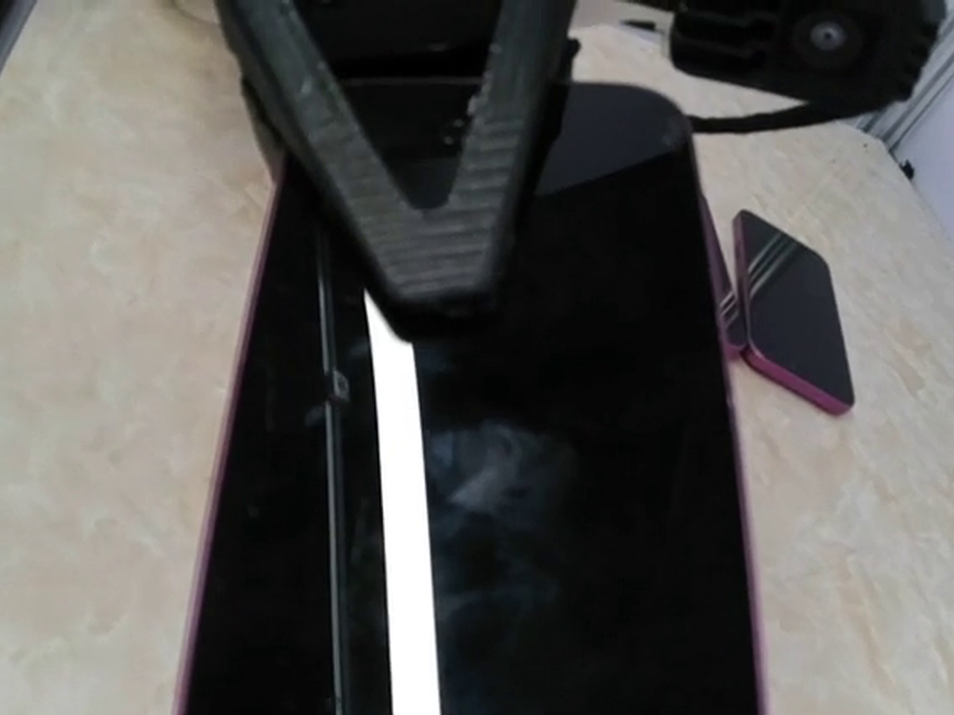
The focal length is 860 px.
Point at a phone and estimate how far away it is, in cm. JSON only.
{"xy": [474, 594], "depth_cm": 10.4}
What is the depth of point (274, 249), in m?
0.124
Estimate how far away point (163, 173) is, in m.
0.335
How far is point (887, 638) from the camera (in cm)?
33.6
